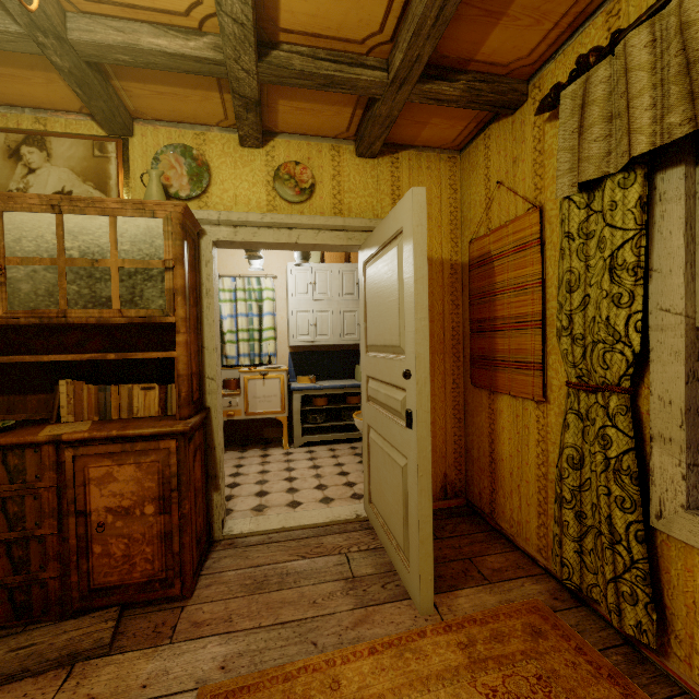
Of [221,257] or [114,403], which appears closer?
[114,403]

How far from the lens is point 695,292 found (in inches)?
52.6

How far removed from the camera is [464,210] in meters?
2.82

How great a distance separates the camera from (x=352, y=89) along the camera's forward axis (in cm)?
197

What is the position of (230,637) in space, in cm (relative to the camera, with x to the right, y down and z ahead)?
(-56, 137, 166)

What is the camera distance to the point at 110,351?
2277mm

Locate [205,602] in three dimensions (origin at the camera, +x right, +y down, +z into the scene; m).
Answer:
(-0.78, 1.37, 1.89)

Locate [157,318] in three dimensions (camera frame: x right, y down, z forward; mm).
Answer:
(-1090, -177, 1988)

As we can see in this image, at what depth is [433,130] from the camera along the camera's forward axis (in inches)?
101

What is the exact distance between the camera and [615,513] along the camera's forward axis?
150 centimetres

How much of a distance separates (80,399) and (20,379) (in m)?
0.45

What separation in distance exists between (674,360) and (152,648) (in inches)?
101

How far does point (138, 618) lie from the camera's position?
179 cm

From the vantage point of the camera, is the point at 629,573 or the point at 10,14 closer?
the point at 629,573

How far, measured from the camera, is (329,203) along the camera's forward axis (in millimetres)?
2641

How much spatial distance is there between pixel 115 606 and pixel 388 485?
1598 mm

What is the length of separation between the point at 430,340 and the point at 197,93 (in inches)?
90.0

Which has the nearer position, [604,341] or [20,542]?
[604,341]

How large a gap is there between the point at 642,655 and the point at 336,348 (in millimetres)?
4305

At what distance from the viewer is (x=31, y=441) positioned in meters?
1.72

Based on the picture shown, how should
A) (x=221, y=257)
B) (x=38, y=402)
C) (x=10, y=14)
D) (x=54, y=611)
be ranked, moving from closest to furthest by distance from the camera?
(x=10, y=14) < (x=54, y=611) < (x=38, y=402) < (x=221, y=257)

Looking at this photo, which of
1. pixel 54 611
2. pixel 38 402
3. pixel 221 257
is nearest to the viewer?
pixel 54 611

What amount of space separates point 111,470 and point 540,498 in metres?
2.41
